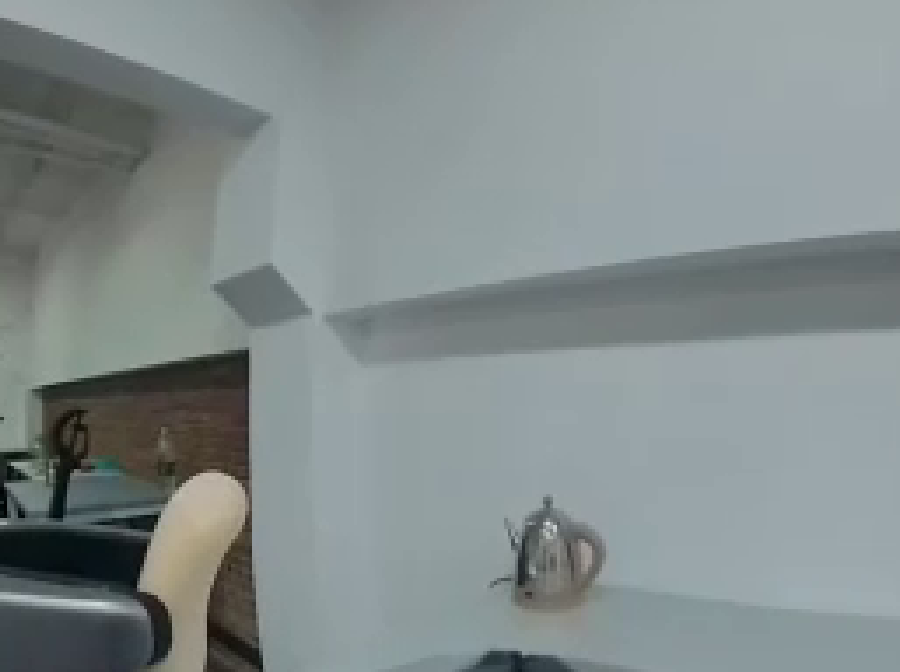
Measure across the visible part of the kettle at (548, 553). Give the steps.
Real size ≈ 18.3 cm
Opposite edges: (516, 553), (604, 553)
Apparent size = 604 − 516 = 88 px
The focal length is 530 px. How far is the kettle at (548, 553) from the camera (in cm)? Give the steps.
Depth = focal length × real size / apparent size = 530 × 18.3 / 88 = 110.2 cm
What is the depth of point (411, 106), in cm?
135.4
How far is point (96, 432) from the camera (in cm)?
349.3
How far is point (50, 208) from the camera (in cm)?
412.4
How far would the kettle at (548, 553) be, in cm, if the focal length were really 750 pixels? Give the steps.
Depth = focal length × real size / apparent size = 750 × 18.3 / 88 = 156.0 cm
